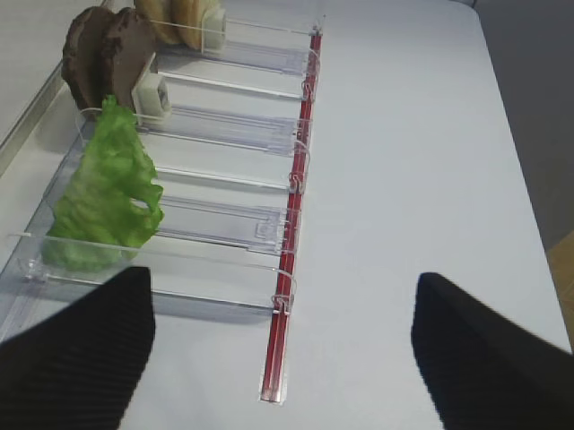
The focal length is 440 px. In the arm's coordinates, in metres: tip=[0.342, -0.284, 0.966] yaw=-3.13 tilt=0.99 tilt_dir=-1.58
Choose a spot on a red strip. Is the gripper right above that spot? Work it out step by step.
Red strip: at (275, 348)
Going straight down, the gripper lands at: (274, 409)
Offset right in the image ≈ 0.000 m
Offset up in the image ≈ 0.035 m
Image right, in the arm's axes = (cos(yaw), sin(yaw)) = (cos(-3.13), sin(-3.13)) = (-1.000, -0.012)
Image up, in the arm's axes = (-sin(yaw), cos(yaw)) = (0.012, -1.000)
Move = offset right × image right + offset up × image up = 0.000 × (-1.000, -0.012) + 0.035 × (0.012, -1.000) = (0.000, -0.035) m
Target = tip + move = (0.342, -0.284) + (0.000, -0.035) = (0.342, -0.319) m
Length of the move = √(0.000² + (-0.035)²) = 0.035 m
Lined up (within 0.02 m)? 0.035 ≥ 0.02, so no
